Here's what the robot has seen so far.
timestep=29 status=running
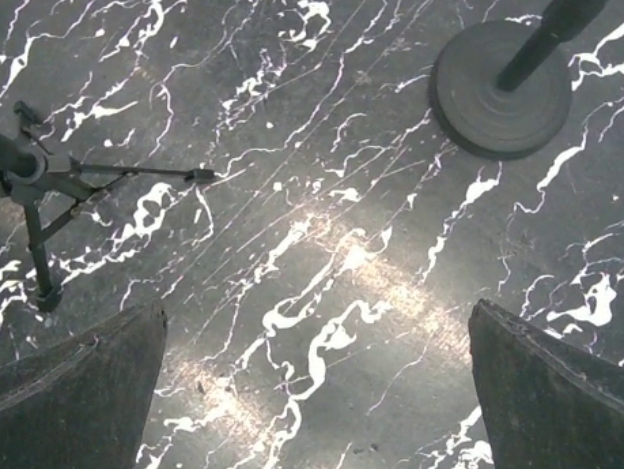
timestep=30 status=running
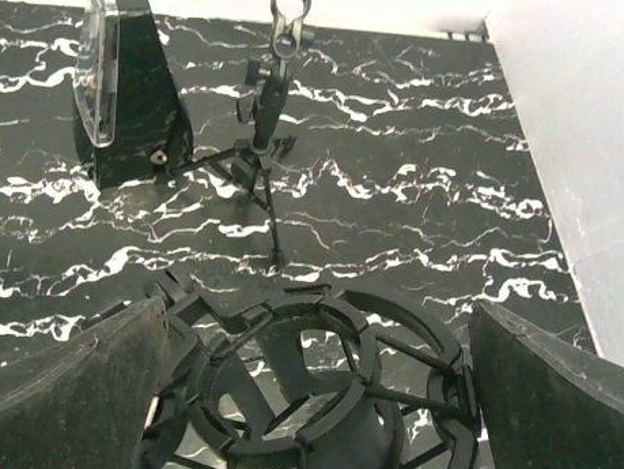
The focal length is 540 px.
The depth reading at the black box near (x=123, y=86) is 0.443 m.
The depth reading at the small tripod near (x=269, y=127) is 0.455 m.
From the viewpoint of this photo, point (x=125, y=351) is 0.122 m away.
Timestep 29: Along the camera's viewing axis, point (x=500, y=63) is 0.405 m out.
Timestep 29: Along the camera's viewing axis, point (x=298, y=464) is 0.389 m out.
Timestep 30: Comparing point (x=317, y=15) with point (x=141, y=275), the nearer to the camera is point (x=141, y=275).
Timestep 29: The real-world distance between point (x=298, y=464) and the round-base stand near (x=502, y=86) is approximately 0.318 m.
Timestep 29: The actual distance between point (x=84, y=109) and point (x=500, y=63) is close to 0.325 m.
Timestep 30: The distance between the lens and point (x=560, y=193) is 0.678 m.
